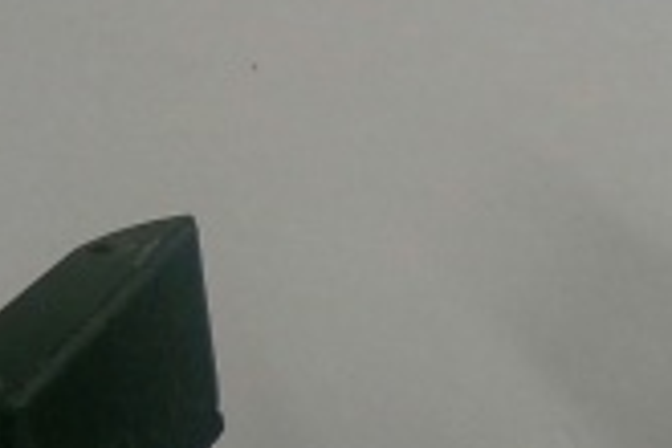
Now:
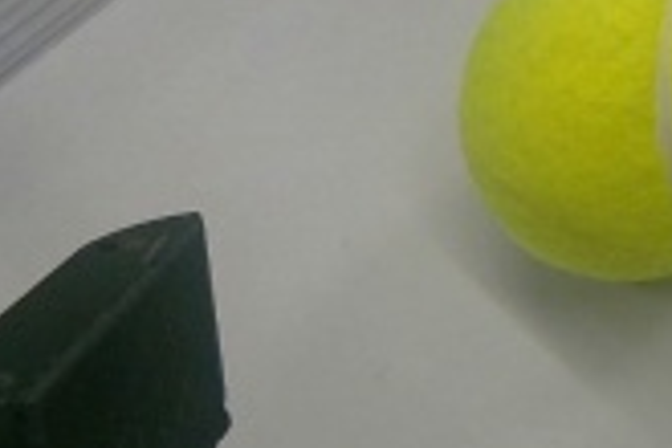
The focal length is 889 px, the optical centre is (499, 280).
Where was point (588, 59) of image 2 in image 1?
out of view
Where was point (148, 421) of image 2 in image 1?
on the gripper
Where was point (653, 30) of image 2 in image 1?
out of view
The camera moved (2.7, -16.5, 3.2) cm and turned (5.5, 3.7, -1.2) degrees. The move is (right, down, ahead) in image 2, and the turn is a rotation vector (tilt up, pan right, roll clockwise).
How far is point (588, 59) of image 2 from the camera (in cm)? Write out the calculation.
Match in image 1: out of view, so can't triangulate
Estimated depth ≈ 14.9 cm
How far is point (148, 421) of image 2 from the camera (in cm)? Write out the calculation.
Match in image 1: it moves with the camera, so can't triangulate
Estimated depth ≈ 8.2 cm
